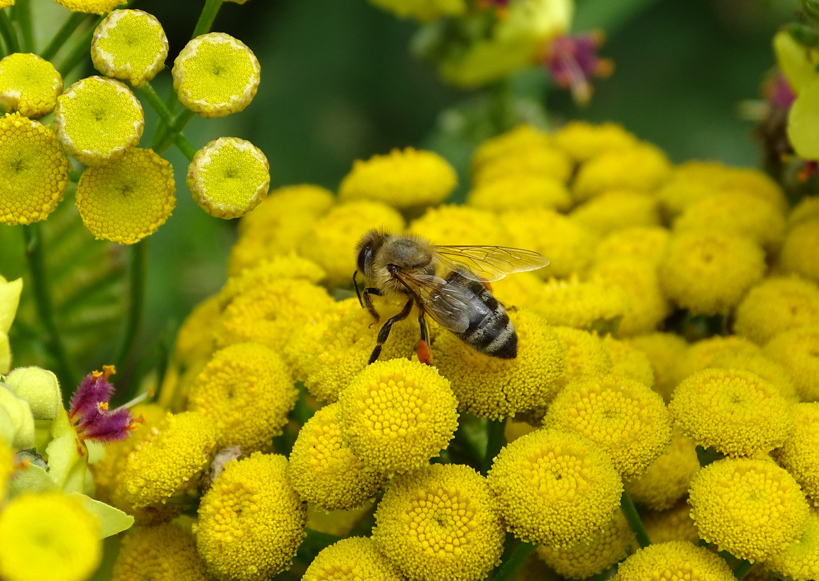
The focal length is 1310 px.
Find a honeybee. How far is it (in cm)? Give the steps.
Pixel: (441, 288)
Opposite edges: (356, 264), (505, 311)
Size in pixels = sqrt((505 - 356)**2 + (311 - 264)**2) = 156 px
Physical size ~ 1.3 cm
Distance from the camera = focal length * physical size / size in pixels = 1310 * 1.3 / 156 = 10.9 cm
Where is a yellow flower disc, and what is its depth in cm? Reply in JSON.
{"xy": [555, 488], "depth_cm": 9.4}
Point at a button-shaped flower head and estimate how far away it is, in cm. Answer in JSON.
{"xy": [397, 415], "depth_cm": 9.4}
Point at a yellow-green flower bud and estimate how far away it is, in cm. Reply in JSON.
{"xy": [98, 120], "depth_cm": 9.9}
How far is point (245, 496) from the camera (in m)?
0.099
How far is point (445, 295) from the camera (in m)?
0.106
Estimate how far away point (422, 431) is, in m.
0.094
